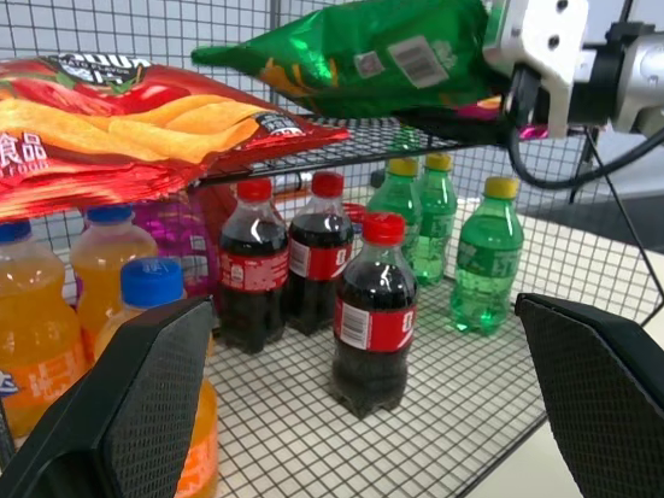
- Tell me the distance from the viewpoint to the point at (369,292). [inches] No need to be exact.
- 13in
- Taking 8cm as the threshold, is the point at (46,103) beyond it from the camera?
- yep
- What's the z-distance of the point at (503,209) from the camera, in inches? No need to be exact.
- 17in
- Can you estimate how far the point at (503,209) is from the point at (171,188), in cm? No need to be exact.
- 35cm
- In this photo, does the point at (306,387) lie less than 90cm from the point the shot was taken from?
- yep
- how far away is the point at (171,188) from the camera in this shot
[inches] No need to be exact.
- 6in
